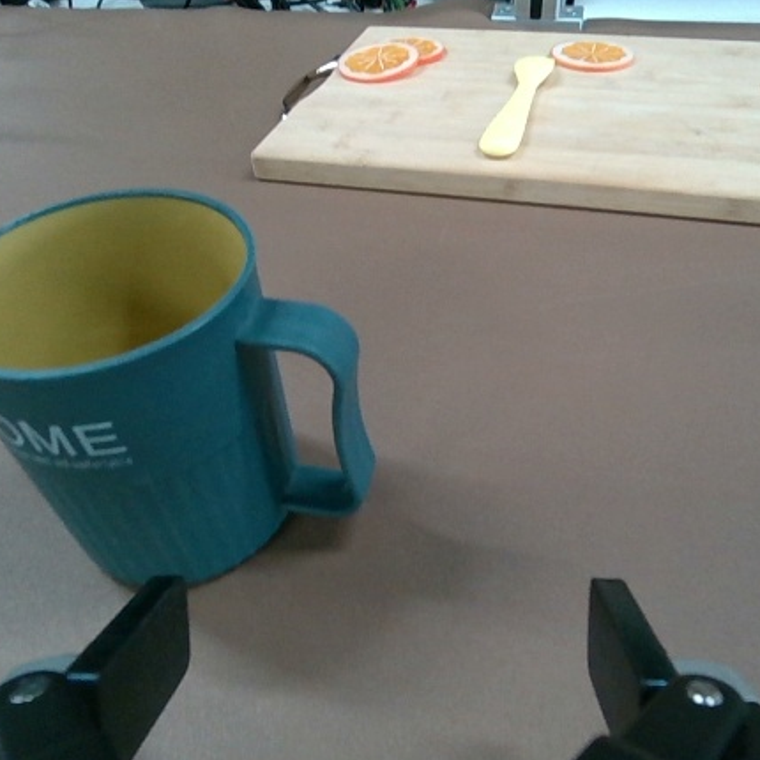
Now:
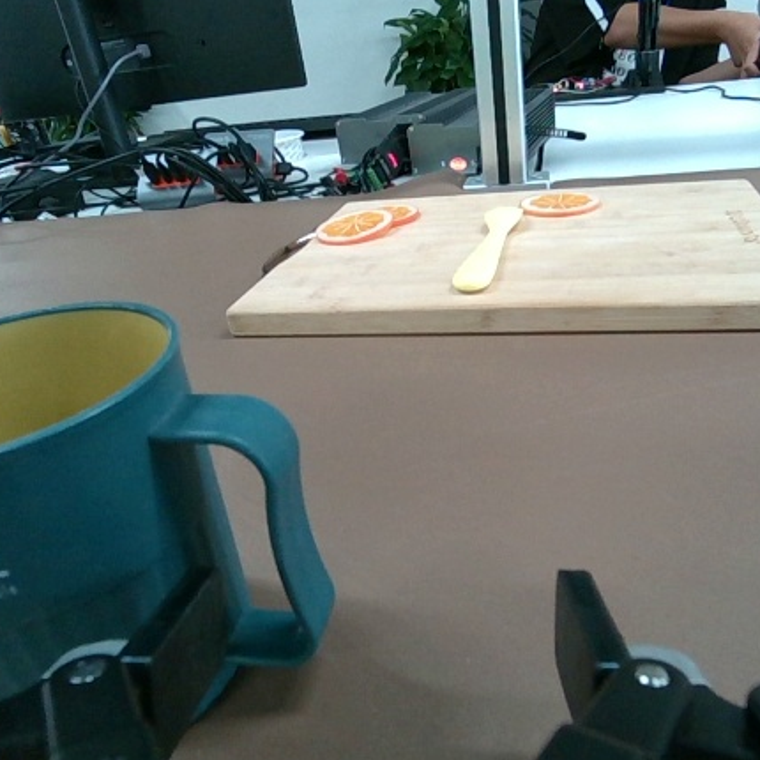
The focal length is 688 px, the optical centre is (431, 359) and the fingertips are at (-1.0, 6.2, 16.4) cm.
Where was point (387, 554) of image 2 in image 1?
[413, 421]
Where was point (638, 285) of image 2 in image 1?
[662, 167]
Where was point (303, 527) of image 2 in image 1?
[357, 414]
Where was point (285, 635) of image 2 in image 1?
[333, 490]
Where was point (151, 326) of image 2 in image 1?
[226, 226]
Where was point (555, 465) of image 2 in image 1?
[568, 350]
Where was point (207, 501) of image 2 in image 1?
[275, 386]
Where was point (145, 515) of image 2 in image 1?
[231, 402]
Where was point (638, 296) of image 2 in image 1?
[661, 179]
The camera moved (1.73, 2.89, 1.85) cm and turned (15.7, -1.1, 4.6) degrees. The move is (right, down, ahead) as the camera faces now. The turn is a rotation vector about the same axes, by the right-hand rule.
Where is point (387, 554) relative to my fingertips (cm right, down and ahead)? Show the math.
In image 1: (413, 421)
Lens distortion: small
Corrected for the turn = (413, 421) rotated by (-15.7, 1.1, -4.6) degrees = (439, 622)
Parallax in y = 622 − 554 = 68 px
Pixels from centre = 622 − 359 = 263 px
Depth = (focal length × move down − pixels from centre × move ahead) / parallax = (688 × 2.89 − 263 × 1.85) / 68 = (1988.32 − 486.55) / 68 = 1501.77 / 68 = 22.1 cm
Right of the camera = (x − centre x) × depth / focal length = (387 − 431) × 22.1 / 688 = -1.4 cm
Down from the camera = (y − centre y) × depth / focal length = (554 − 359) × 22.1 / 688 = 6.3 cm
Offset = (right, down, depth) − fingertips = (-1.4, 6.3, 22.1) − (-1.0, 6.2, 16.4) = (-0.4, 0.1, 5.7) cm
Between the fingers? no
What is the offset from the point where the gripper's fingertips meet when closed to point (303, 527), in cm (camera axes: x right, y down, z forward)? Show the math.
In image 1: (357, 414)
Lens distortion: small
Corrected for the turn = (357, 414) rotated by (-15.7, 1.1, -4.6) degrees = (379, 618)
Parallax in y = 618 − 527 = 91 px
Pixels from centre = 618 − 359 = 259 px
Depth = (focal length × move down − pixels from centre × move ahead) / parallax = (688 × 2.89 − 259 × 1.85) / 91 = (1988.32 − 479.15) / 91 = 1509.17 / 91 = 16.6 cm
Right of the camera = (x − centre x) × depth / focal length = (303 − 431) × 16.6 / 688 = -3.1 cm
Down from the camera = (y − centre y) × depth / focal length = (527 − 359) × 16.6 / 688 = 4.1 cm
Offset = (right, down, depth) − fingertips = (-3.1, 4.1, 16.6) − (-1.0, 6.2, 16.4) = (-2.1, -2.1, 0.2) cm
Between the fingers? no
